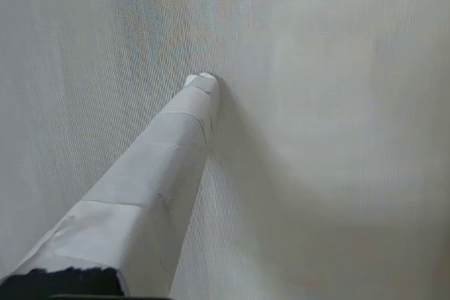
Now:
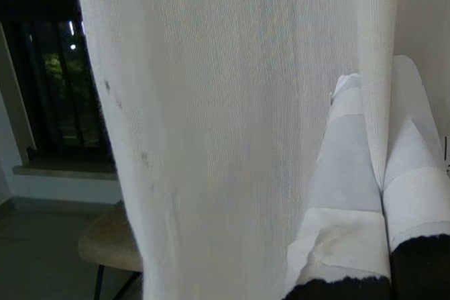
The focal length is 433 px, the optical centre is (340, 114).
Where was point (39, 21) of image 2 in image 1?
out of view
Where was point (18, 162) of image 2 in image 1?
out of view
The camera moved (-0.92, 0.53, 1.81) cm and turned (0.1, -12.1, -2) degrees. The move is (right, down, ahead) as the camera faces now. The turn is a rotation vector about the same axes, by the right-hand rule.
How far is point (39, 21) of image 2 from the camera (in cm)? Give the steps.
Same point in image 1: out of view, so can't triangulate
Depth by eye ≈ 201.4 cm
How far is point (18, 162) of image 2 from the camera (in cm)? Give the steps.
Same point in image 1: out of view, so can't triangulate
Depth by eye ≈ 215.5 cm
